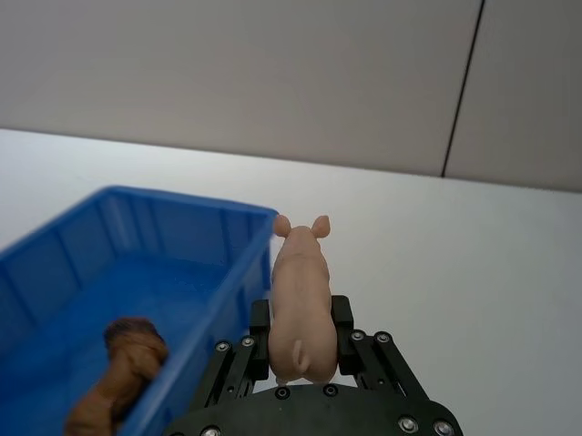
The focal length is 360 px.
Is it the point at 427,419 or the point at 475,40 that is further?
the point at 475,40

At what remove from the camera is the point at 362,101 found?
0.482m

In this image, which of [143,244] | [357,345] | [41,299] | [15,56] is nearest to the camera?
[357,345]

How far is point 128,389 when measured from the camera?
0.207m

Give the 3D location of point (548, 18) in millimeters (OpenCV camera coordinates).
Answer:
(274, -212, 379)

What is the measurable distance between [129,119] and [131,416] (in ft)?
1.789

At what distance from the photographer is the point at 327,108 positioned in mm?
500

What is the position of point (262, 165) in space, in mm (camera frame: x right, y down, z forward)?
(-42, -78, 529)

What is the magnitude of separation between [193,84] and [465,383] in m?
0.500

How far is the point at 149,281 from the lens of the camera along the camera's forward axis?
0.324 m

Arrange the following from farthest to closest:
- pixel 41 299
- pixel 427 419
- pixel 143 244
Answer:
1. pixel 143 244
2. pixel 41 299
3. pixel 427 419

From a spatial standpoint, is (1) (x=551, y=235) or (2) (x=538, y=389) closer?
(2) (x=538, y=389)

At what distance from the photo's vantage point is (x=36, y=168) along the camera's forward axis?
0.526m

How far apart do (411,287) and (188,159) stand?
0.381 m

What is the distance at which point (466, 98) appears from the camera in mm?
444

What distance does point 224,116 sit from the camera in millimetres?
549

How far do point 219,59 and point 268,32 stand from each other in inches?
3.18

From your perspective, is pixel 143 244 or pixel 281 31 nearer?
pixel 143 244

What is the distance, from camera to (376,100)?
1.562 feet

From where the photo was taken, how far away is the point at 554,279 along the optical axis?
12.87 inches

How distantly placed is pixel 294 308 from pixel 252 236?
0.525 feet

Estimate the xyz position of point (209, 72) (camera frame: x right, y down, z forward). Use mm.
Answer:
(-118, -210, 515)

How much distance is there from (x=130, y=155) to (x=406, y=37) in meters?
0.432
